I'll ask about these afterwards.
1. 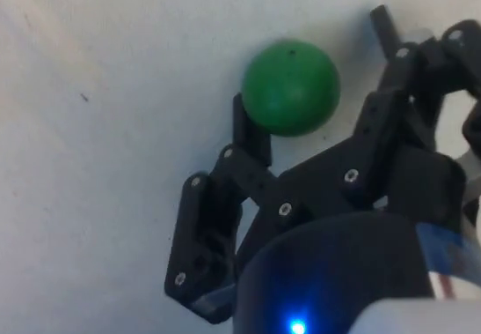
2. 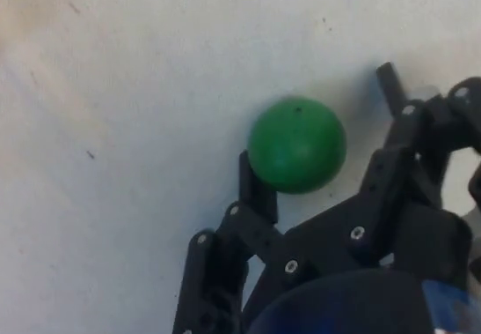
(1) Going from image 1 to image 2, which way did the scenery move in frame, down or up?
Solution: down
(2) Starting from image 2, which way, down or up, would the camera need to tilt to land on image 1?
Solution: down
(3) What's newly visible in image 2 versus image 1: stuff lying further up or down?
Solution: up
